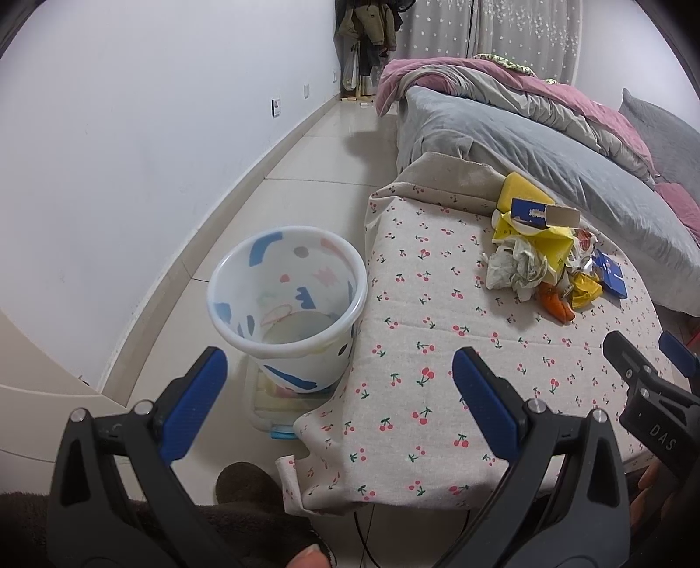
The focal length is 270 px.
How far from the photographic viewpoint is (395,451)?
6.72 inches

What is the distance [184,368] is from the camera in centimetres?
52.0

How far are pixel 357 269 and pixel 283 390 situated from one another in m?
0.23

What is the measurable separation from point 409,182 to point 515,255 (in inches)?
7.84

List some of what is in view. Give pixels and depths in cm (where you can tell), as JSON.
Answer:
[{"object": "white wall", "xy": [131, 153], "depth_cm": 40.8}, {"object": "white patterned bin", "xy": [289, 302], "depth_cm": 45.6}, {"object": "clear lidded box", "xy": [276, 406]}]

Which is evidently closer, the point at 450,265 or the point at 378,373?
the point at 378,373

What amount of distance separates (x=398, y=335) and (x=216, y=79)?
2.853 feet

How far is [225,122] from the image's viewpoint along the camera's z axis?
0.72m

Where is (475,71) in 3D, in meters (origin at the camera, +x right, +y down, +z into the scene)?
(0.560, -0.835, 0.757)

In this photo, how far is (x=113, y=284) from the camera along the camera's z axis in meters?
0.42

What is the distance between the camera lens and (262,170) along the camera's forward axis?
3.450 feet

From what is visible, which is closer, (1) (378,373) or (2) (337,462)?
(2) (337,462)

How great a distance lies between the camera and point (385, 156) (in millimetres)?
1258

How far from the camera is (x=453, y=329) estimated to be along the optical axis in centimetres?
24.6

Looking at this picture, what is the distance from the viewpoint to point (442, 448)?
169mm

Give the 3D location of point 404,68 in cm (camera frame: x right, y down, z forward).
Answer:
(28.5, -90.0, 89.4)

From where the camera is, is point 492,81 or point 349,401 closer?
point 349,401

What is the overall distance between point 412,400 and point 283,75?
1.39 m
